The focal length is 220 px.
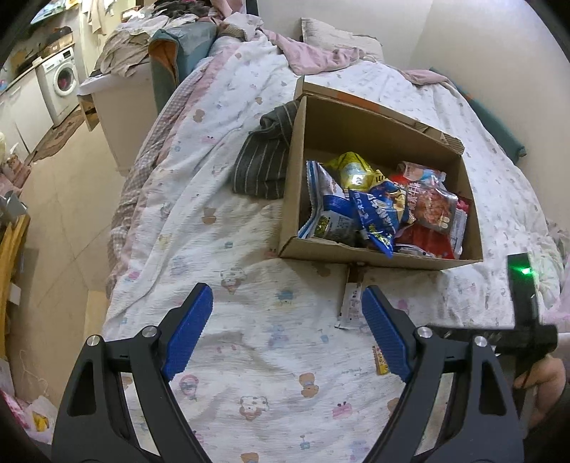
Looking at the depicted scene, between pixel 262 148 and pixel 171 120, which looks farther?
pixel 171 120

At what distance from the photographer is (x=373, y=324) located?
0.092 meters

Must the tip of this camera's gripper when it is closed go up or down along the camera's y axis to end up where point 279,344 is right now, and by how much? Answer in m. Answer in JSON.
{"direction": "down", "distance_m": 0.083}

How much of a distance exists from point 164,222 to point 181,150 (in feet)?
0.395

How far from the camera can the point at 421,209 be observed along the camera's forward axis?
22.7 centimetres

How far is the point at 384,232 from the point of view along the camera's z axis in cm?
19.7

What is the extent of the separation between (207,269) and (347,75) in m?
0.822

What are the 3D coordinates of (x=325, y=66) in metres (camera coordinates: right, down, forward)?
(0.148, -0.623, 0.663)

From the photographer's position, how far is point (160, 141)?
0.337 meters

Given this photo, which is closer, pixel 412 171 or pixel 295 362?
pixel 295 362

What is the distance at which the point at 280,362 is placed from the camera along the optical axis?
0.191m

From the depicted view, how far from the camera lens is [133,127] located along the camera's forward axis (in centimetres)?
58.6

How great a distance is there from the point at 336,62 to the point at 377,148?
67.1 centimetres

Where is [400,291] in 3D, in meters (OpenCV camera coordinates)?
(0.155, 0.086, 0.260)

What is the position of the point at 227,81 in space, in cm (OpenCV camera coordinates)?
(-12.3, -30.8, 37.2)

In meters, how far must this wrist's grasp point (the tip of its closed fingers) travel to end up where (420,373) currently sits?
0.093

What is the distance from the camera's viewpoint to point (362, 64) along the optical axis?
28.72 inches

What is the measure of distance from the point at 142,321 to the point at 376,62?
4.049 ft

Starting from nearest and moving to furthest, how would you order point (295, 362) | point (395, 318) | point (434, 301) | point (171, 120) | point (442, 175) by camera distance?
1. point (395, 318)
2. point (295, 362)
3. point (434, 301)
4. point (442, 175)
5. point (171, 120)

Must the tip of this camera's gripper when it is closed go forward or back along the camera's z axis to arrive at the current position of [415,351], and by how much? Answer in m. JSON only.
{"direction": "back", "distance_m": 0.069}

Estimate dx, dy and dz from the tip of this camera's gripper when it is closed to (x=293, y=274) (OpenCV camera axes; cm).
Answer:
(0.8, 1.7, 11.7)

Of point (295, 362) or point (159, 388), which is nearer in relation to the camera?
point (159, 388)

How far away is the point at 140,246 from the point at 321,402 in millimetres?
288

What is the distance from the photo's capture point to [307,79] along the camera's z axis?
588 mm

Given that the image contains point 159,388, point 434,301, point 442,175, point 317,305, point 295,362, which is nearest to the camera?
point 159,388

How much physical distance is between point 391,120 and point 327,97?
0.189 m

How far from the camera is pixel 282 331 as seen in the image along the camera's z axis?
21.1cm
